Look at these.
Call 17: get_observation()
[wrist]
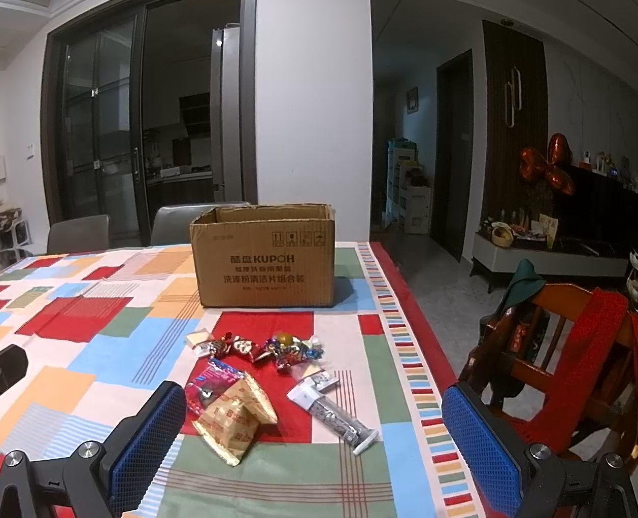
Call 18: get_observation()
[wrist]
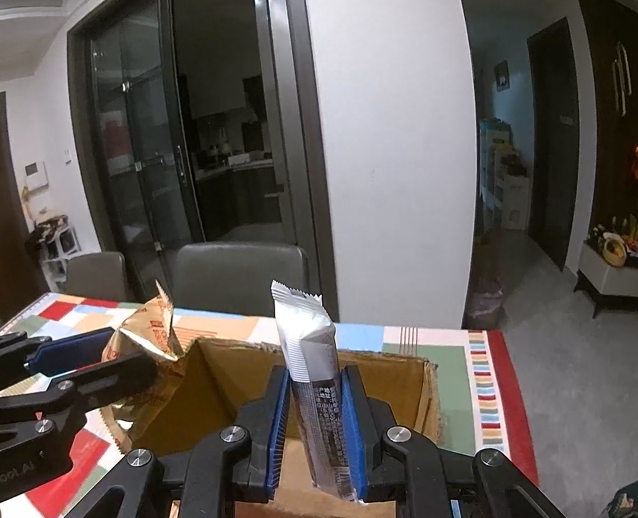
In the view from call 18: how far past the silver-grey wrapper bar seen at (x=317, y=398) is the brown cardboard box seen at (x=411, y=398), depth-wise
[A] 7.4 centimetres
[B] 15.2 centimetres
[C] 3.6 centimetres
B

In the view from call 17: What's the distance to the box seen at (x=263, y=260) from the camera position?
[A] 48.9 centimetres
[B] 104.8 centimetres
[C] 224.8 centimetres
A

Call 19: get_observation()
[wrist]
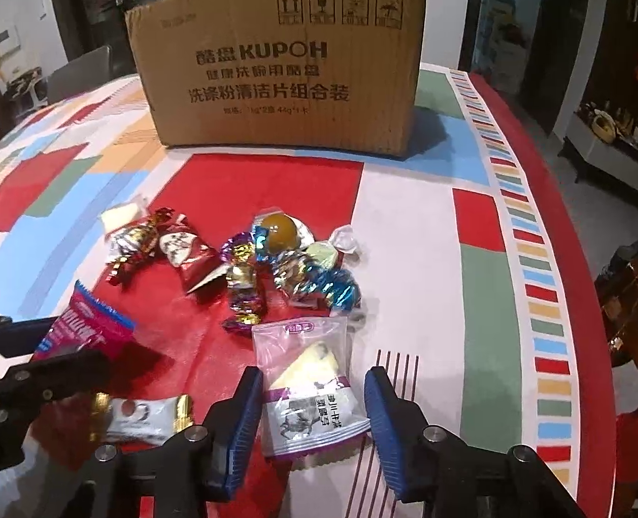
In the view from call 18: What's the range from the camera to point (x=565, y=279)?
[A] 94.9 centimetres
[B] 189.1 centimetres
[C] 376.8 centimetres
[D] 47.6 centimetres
B

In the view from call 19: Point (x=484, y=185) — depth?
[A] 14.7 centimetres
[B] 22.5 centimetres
B

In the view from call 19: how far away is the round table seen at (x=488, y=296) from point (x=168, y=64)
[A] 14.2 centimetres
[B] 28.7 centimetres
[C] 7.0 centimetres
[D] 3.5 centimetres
B

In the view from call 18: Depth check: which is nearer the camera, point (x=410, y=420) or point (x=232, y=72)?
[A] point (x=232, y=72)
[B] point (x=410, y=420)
B

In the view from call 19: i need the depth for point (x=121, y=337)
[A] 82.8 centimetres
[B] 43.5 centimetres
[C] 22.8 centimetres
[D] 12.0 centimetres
D

